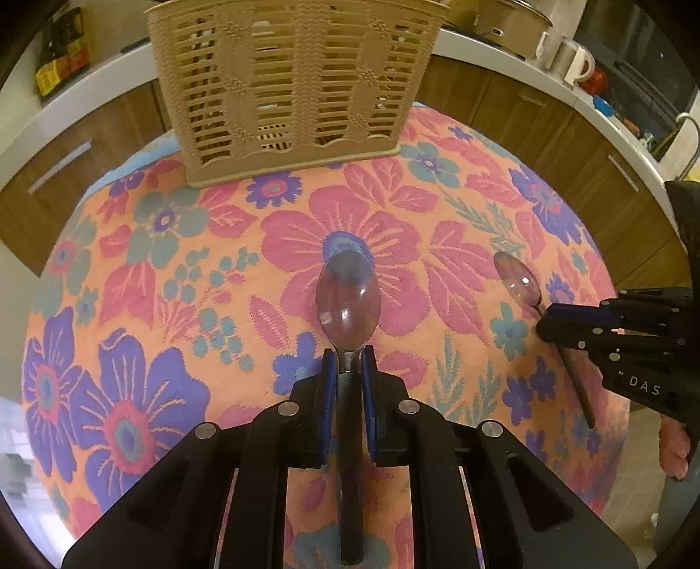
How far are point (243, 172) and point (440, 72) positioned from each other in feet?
1.360

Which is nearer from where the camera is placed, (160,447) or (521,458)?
(521,458)

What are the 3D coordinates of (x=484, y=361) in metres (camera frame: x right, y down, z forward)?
(0.081, 0.042, 0.143)

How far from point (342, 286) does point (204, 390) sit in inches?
3.55

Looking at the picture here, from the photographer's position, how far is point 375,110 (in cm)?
16.8

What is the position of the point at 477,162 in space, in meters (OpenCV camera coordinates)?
(0.134, -0.134, 0.237)

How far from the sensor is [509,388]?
0.137m

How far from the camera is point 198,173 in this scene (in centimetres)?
16.3

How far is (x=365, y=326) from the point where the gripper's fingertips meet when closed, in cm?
1.9

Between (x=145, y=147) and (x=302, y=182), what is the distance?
0.196m

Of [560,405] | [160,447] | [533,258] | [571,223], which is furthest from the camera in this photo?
[571,223]

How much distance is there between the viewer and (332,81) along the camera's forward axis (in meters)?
0.134

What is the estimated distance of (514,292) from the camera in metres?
0.169

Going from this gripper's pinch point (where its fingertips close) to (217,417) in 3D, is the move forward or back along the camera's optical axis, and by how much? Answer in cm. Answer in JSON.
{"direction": "back", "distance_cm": 2.0}

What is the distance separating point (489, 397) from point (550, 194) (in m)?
0.265

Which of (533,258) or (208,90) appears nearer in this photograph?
(208,90)

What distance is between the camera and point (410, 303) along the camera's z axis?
0.503ft

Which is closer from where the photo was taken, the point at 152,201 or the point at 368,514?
the point at 368,514

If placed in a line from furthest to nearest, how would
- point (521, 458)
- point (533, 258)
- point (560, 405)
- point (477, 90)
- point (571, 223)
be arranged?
point (477, 90), point (571, 223), point (533, 258), point (560, 405), point (521, 458)

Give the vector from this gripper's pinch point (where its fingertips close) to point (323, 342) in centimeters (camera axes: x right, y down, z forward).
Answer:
(-1.3, -0.8, 0.6)

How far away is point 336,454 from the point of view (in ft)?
0.362

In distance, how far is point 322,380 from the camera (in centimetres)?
9.3

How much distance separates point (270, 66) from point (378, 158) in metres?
0.124

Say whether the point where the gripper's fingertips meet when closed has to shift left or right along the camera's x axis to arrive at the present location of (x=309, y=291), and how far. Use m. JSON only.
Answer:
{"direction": "left", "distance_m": 0.022}

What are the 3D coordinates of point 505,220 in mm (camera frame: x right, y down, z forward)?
(136, -61, 202)

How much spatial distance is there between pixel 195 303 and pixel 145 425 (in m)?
0.077

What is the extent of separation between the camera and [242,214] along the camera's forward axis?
16.5 cm
